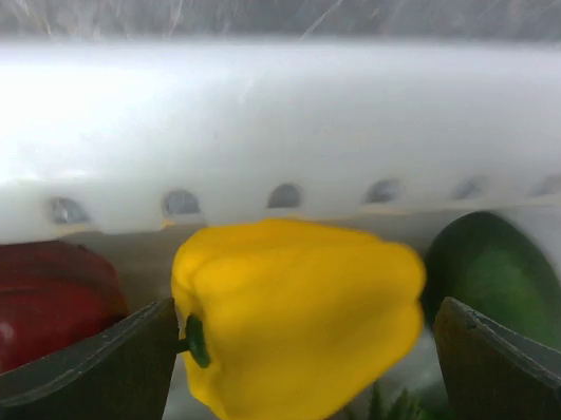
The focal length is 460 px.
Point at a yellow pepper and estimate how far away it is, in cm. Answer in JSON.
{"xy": [295, 290], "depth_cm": 13.9}
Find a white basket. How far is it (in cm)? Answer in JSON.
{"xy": [554, 141], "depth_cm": 21.8}
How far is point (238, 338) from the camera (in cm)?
13.6
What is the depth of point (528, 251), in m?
0.180
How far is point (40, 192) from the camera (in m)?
0.173
